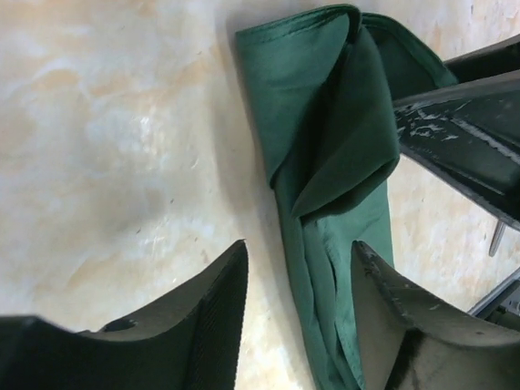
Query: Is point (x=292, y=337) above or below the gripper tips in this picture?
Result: Point (x=292, y=337) appears below the gripper tips in the picture.
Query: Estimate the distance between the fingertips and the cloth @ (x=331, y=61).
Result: Straight-line range from the fingertips to the cloth: 8.9 cm.
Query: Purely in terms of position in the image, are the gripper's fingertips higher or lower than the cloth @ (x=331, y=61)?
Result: In the image, the gripper's fingertips appear lower than the cloth @ (x=331, y=61).
